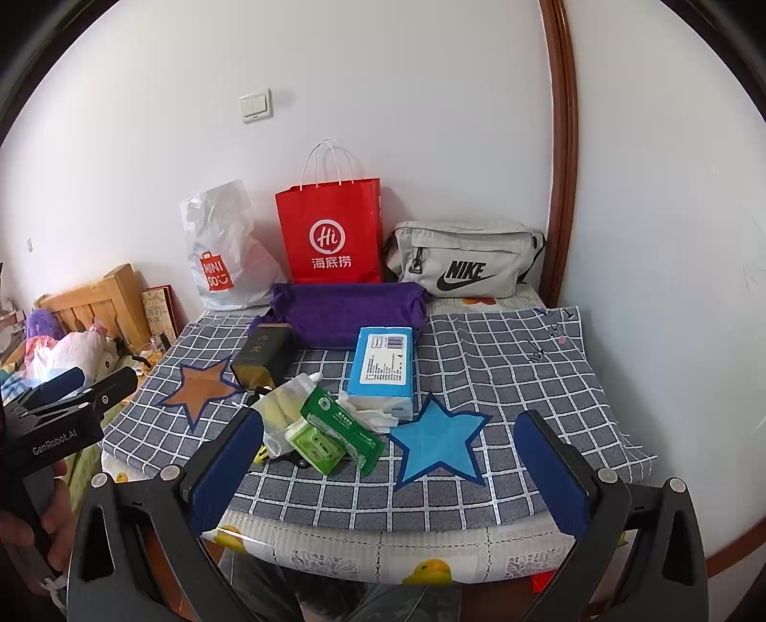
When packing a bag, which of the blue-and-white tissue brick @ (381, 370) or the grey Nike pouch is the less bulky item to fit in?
the blue-and-white tissue brick

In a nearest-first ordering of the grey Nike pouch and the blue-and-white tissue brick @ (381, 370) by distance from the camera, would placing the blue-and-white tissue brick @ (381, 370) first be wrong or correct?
correct

